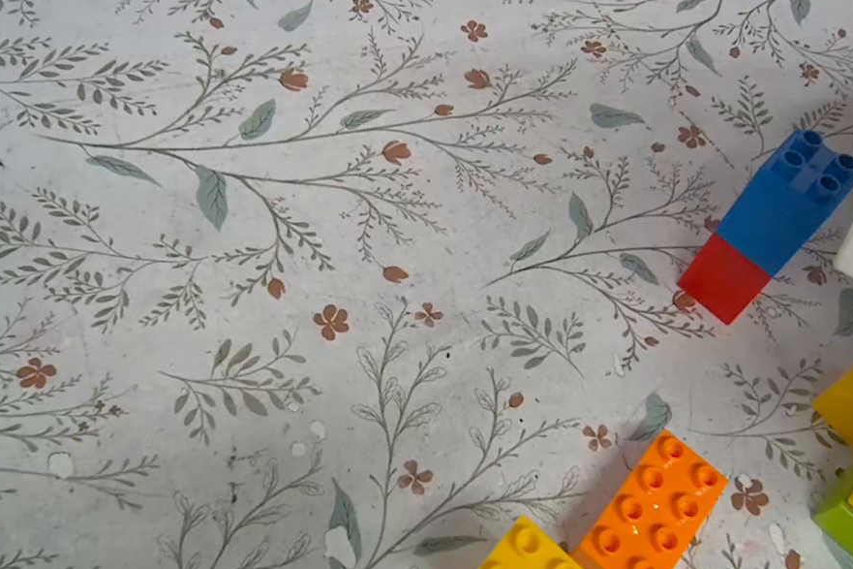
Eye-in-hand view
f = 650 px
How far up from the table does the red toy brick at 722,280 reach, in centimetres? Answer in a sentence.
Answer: I'd say 3.1 centimetres.
